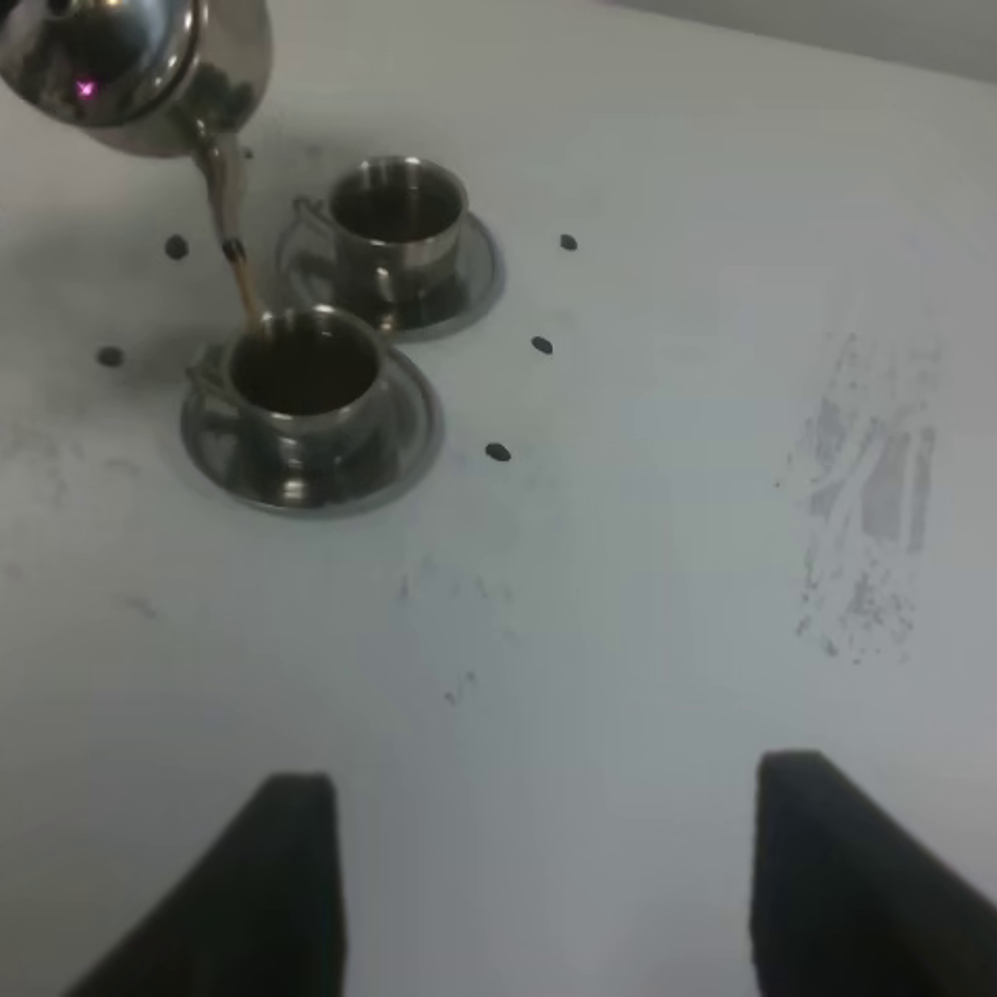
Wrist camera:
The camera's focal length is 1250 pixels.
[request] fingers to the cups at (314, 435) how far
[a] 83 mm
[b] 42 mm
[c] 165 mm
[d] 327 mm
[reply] d
